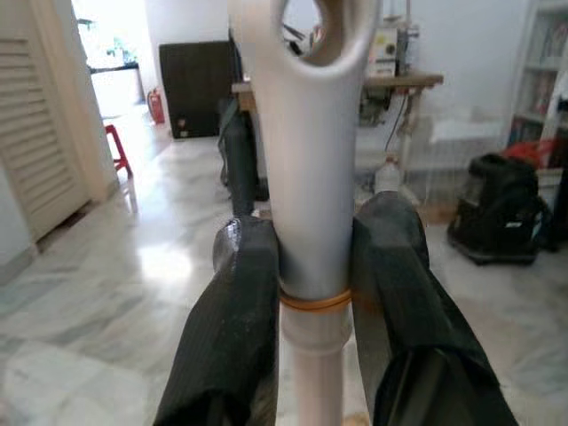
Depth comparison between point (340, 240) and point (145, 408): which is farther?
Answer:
point (145, 408)
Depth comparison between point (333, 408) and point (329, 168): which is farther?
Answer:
point (333, 408)
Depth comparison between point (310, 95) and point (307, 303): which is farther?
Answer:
point (307, 303)
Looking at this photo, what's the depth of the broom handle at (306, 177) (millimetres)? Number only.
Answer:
79
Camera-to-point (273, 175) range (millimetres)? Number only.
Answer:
82
